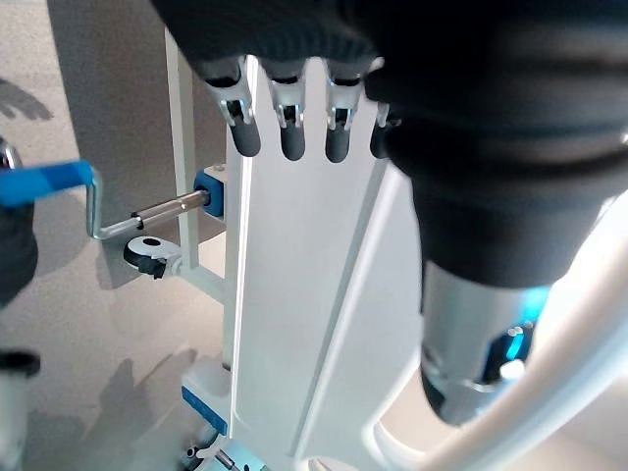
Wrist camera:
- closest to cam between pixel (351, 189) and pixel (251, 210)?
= pixel (351, 189)
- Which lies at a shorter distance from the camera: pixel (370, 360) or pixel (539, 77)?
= pixel (539, 77)
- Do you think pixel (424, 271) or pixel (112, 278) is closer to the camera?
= pixel (424, 271)
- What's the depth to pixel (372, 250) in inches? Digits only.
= 8.8
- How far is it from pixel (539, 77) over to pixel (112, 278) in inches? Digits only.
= 33.5
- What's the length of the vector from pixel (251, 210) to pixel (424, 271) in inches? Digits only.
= 8.7
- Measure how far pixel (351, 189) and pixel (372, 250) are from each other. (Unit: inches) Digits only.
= 1.8
